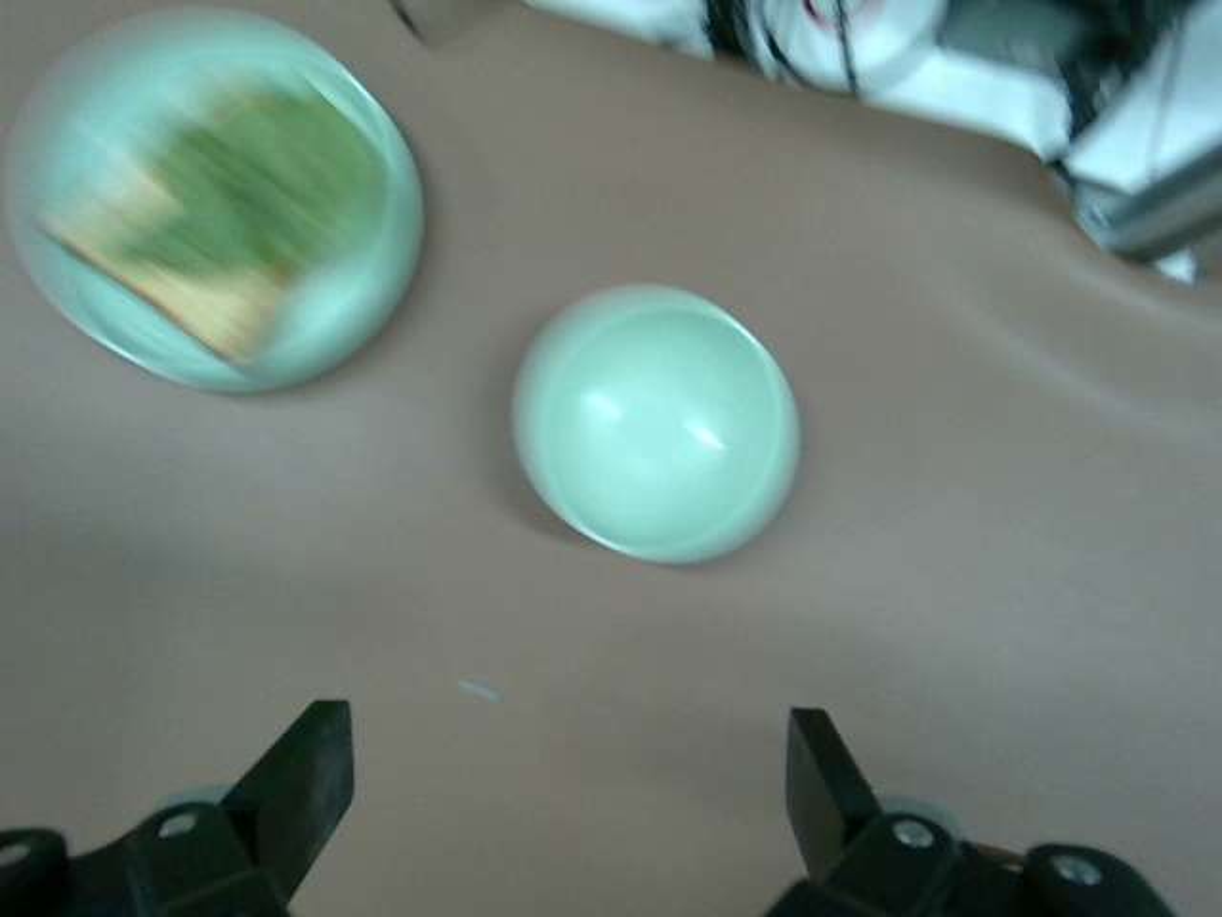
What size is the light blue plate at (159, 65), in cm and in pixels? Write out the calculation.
True size ≈ 23.8 cm
Edges: (74, 51), (352, 350)
Size in the image = sqrt((352 - 74)^2 + (350 - 51)^2) = 408 px
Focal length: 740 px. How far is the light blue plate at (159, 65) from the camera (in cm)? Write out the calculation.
Depth = focal length * true size / size in the image = 740 * 23.8 / 408 = 43.2 cm
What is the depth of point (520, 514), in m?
0.421
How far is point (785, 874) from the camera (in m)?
0.416
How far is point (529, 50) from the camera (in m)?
0.445
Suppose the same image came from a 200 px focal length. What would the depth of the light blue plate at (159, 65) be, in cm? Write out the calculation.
Depth = focal length * true size / size in the image = 200 * 23.8 / 408 = 11.7 cm
